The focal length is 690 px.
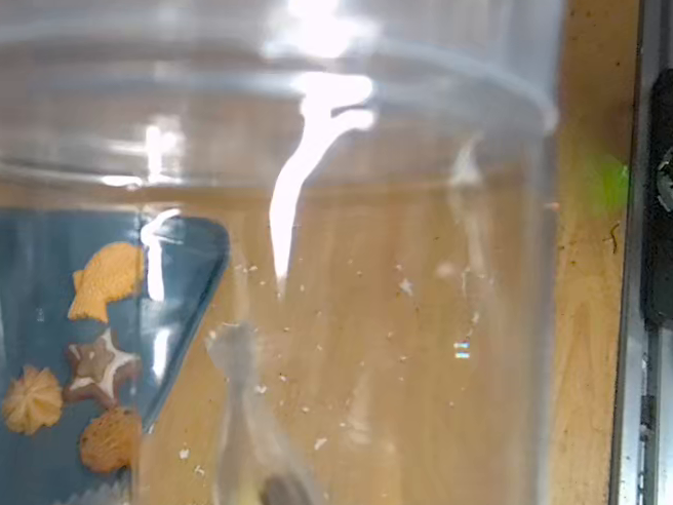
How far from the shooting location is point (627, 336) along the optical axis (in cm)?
45.7

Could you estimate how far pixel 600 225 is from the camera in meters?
0.51

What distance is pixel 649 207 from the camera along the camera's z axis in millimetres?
509

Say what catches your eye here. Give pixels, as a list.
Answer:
- clear jar (211, 191)

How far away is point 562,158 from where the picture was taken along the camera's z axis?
1.756 ft

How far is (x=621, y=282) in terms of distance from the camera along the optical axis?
483mm

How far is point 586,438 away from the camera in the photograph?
1.394 feet

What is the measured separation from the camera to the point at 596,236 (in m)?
0.50

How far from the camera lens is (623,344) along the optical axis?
1.500 feet
